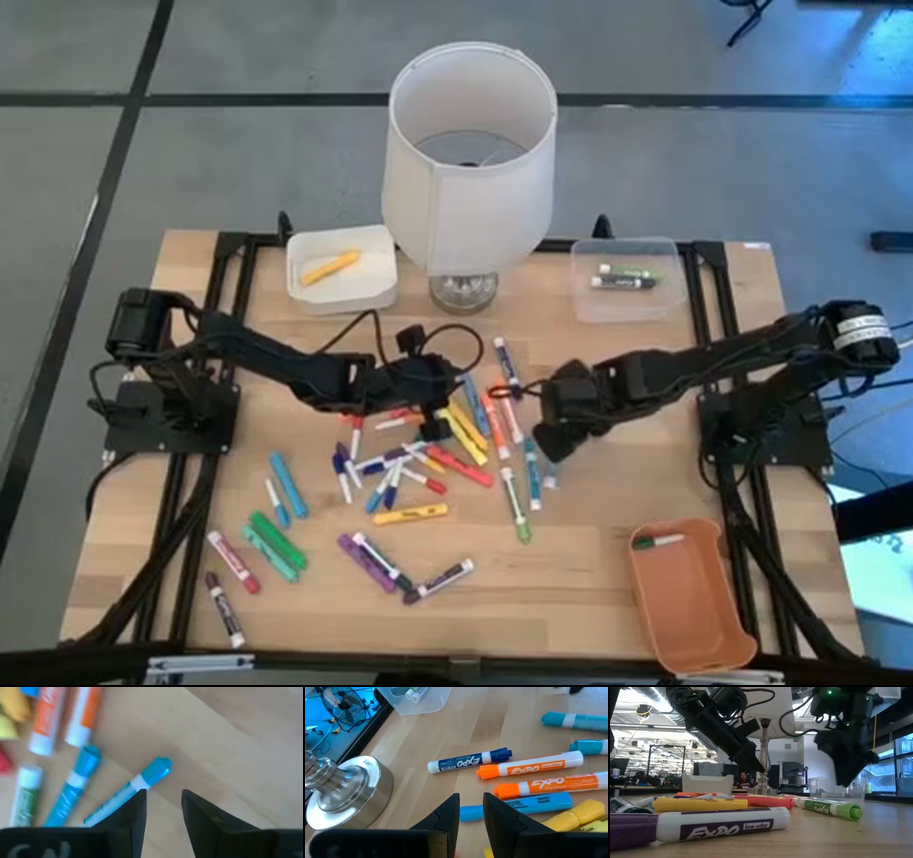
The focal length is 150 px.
how much sideways and how much vertical for the gripper to target the flat blue highlighter @ column 522, row 805
Approximately 0.058 m right and 0.031 m down.
Along the approach vector, what's the offset from the TCP to the flat blue highlighter @ column 522, row 805?
I'd say 0.044 m.
